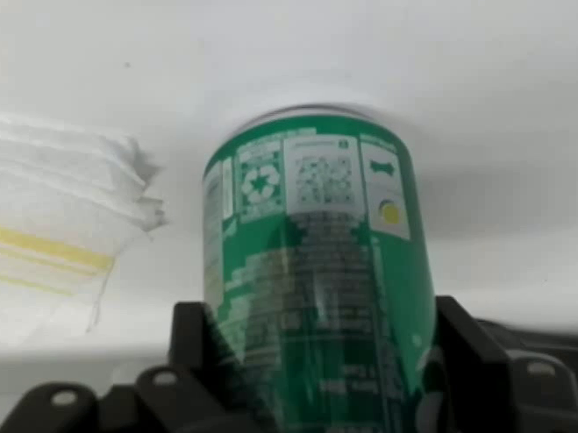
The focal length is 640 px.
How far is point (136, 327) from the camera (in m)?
0.30
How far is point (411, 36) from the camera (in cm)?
13.8
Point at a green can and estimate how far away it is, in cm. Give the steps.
Pixel: (317, 294)
Edges: (203, 290), (432, 290)
Size in the image = 432 - 203 = 229 px
Real size ≈ 5.3 cm
Depth = focal length * real size / size in the image = 640 * 5.3 / 229 = 14.8 cm
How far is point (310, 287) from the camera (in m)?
0.14
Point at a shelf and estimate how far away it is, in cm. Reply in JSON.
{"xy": [576, 88], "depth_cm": 15.2}
